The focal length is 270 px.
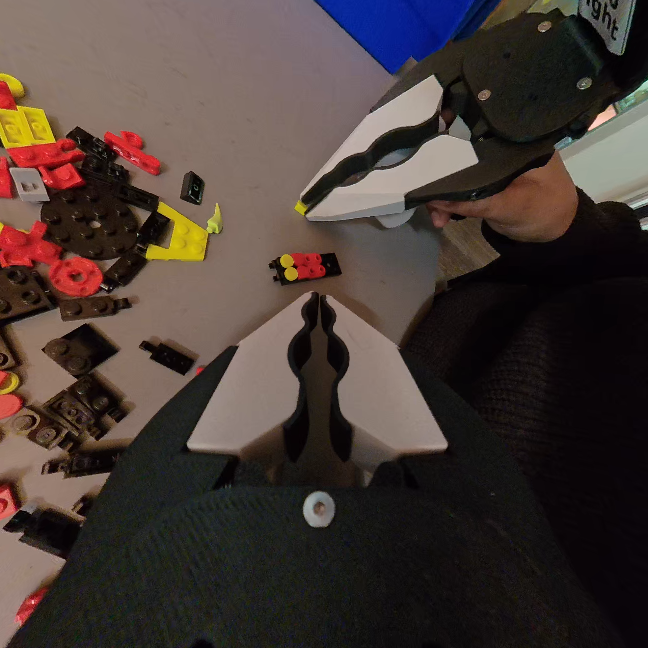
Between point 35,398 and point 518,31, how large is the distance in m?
0.276

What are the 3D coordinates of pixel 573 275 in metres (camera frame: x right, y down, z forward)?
(0.216, -0.042, 0.236)

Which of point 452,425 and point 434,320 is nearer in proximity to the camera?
point 452,425

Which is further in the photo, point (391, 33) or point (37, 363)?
point (391, 33)

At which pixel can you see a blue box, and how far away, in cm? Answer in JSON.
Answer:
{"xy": [396, 24], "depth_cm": 26.1}

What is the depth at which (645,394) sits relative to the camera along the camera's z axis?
0.433 feet

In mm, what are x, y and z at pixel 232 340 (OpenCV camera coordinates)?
(-48, 8, 142)

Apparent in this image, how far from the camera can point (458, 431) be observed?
68 millimetres

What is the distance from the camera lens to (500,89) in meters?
0.141

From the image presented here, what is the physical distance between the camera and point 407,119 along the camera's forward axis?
0.159 metres

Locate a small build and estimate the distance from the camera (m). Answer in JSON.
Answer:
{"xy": [305, 268], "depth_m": 0.168}

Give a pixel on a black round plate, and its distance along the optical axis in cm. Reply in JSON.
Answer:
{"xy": [89, 224], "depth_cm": 11.8}

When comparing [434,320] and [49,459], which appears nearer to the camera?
[49,459]

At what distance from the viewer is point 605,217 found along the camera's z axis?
0.214 meters

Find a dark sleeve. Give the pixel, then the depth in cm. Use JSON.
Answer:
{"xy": [547, 368], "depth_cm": 16.4}

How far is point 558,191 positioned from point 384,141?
0.436 ft

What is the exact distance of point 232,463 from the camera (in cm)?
6.2

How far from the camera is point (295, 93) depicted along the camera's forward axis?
8.29 inches

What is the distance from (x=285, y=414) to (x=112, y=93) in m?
0.180

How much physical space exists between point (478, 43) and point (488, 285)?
17.4 centimetres

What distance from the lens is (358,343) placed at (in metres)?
0.098

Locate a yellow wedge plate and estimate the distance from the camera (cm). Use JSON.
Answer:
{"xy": [182, 238], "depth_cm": 13.5}
